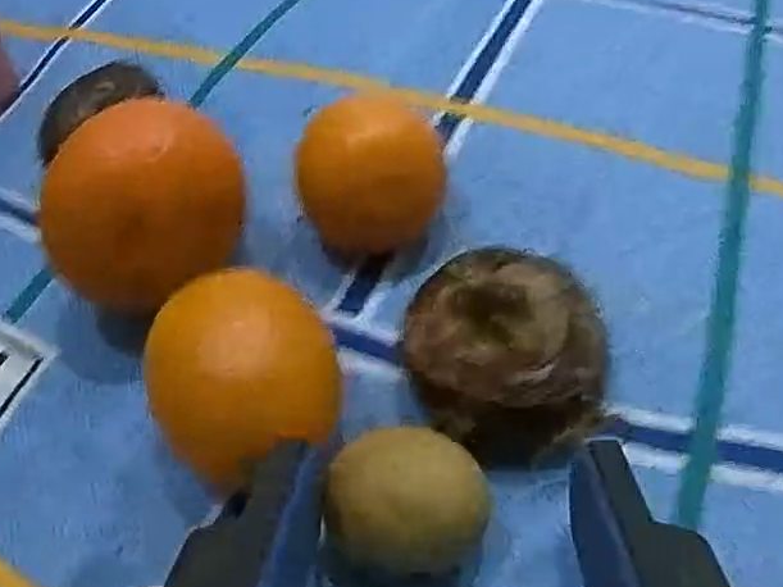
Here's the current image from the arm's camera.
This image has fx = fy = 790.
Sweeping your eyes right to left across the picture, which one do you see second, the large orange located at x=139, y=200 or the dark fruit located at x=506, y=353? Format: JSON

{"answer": "the large orange"}

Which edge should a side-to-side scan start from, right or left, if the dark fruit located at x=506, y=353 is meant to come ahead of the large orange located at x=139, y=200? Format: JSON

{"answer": "right"}

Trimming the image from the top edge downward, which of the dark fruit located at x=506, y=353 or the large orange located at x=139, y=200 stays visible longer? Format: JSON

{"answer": "the dark fruit"}

